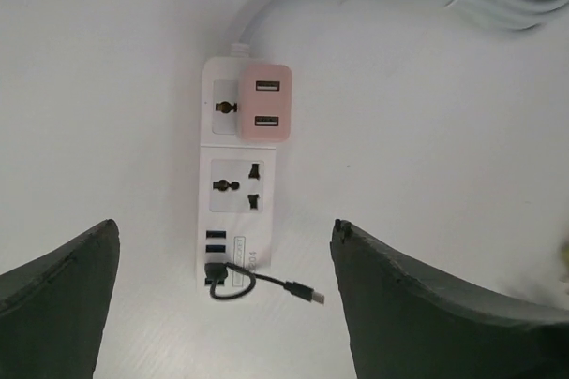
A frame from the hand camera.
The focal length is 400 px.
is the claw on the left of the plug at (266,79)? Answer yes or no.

yes

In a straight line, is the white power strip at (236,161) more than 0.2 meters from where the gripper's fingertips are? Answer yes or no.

no

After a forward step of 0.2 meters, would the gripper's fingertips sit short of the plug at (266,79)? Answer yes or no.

no

